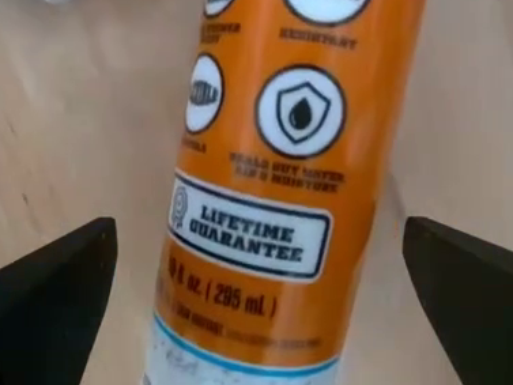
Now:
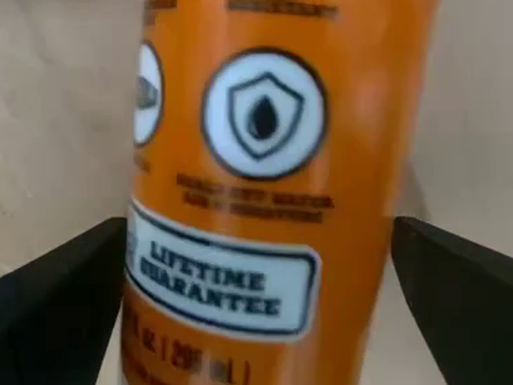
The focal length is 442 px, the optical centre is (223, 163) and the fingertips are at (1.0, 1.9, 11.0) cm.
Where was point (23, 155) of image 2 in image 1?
[74, 144]
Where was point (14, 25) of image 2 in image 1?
[78, 39]
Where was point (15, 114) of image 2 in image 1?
[71, 111]
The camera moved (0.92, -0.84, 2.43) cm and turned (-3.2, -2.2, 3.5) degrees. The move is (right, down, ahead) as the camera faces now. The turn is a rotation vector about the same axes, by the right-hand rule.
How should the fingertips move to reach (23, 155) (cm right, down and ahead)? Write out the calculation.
Match in image 1: (74, 144)
Lens distortion: small
Without the rotation = (74, 144) rotated by (3.2, 2.2, -3.5) degrees = (91, 128)
Disparity in x = 91 − 23 = 68 px
Pixels from centre = 91 − 223 = -132 px
Depth = (focal length × move right − pixels from centre × move ahead) ÷ disparity = (442 × 0.92 − (-132) × 2.43) ÷ 68 = (406.64 − (-320.76)) ÷ 68 = 727.4 ÷ 68 = 10.7 cm
Right of the camera = (x − centre x) × depth ÷ focal length = (23 − 223) × 10.7 ÷ 442 = -4.8 cm
Down from the camera = (y − centre y) × depth ÷ focal length = (155 − 163) × 10.7 ÷ 442 = -0.2 cm
Offset = (right, down, depth) − fingertips = (-4.8, -0.2, 10.7) − (1.0, 1.9, 11.0) = (-5.8, -2.1, -0.3) cm
Would closing now pinch that exact spot? no
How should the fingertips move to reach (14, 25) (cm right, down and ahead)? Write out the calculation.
Match in image 1: (78, 39)
Lens distortion: small
Without the rotation = (78, 39) rotated by (3.2, 2.2, -3.5) degrees = (86, 22)
Disparity in x = 86 − 14 = 72 px
Pixels from centre = 86 − 223 = -137 px
Depth = (focal length × move right − pixels from centre × move ahead) ÷ disparity = (442 × 0.92 − (-137) × 2.43) ÷ 72 = (406.64 − (-332.91)) ÷ 72 = 739.55 ÷ 72 = 10.3 cm
Right of the camera = (x − centre x) × depth ÷ focal length = (14 − 223) × 10.3 ÷ 442 = -4.9 cm
Down from the camera = (y − centre y) × depth ÷ focal length = (25 − 163) × 10.3 ÷ 442 = -3.2 cm
Offset = (right, down, depth) − fingertips = (-4.9, -3.2, 10.3) − (1.0, 1.9, 11.0) = (-5.9, -5.1, -0.7) cm
Would closing now pinch that exact spot? no
